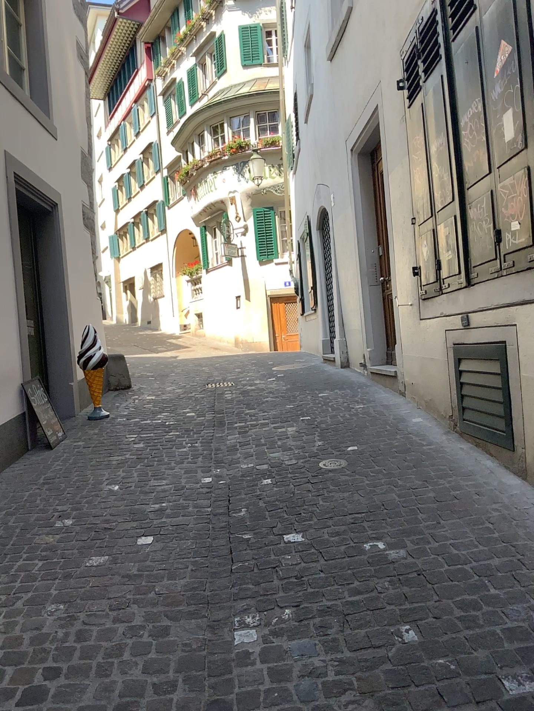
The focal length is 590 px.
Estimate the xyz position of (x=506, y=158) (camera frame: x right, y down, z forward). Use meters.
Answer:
(1.28, -1.05, 3.18)

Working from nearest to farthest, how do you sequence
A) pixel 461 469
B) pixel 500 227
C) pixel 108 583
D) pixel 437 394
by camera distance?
1. pixel 108 583
2. pixel 500 227
3. pixel 461 469
4. pixel 437 394

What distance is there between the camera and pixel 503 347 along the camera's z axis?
11.1 feet

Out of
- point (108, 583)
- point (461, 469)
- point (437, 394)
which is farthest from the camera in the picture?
point (437, 394)

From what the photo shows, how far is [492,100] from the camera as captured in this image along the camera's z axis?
323 cm

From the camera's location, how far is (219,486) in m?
3.76

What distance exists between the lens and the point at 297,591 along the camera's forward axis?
2457 mm

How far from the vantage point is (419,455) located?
3.95m

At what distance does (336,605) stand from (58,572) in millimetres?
1320

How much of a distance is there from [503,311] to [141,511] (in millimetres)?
2356

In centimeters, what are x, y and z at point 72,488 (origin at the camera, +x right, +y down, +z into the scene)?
(-127, 88, 386)

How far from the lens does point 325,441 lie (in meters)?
4.51

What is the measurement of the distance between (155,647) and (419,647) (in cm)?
94

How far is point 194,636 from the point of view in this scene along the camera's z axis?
87.2 inches

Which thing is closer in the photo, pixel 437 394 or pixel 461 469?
pixel 461 469

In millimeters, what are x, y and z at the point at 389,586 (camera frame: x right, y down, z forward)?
(492, 944, 2410)

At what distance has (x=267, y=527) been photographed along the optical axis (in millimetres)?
3094

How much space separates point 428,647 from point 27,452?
3607 millimetres

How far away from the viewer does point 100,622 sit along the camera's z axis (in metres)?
2.34

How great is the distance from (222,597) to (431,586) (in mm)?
850

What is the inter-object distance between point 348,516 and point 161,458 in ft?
5.82
